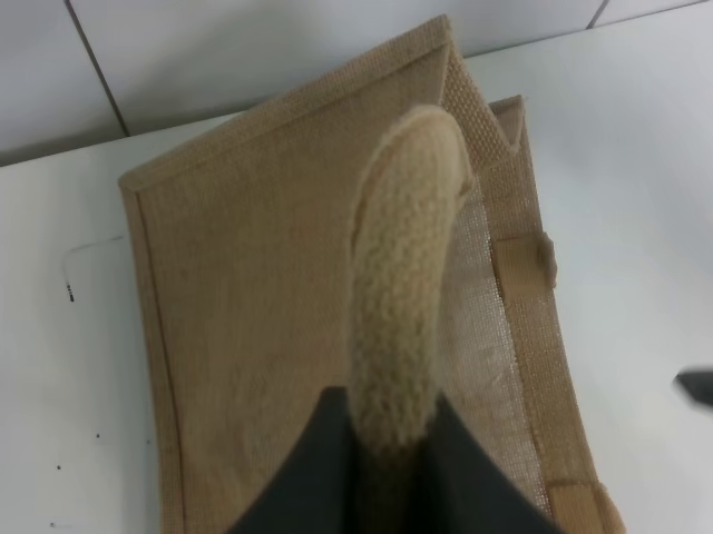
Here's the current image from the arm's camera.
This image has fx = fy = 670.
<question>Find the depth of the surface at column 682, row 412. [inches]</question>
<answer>17.5 inches</answer>
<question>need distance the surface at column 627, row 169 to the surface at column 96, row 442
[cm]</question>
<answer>39.9 centimetres</answer>
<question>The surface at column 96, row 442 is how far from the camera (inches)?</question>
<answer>17.0 inches</answer>
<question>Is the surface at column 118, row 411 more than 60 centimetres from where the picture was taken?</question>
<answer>No</answer>
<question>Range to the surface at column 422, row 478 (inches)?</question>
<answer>3.8 inches</answer>
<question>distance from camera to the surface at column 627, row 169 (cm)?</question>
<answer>47.7 centimetres</answer>
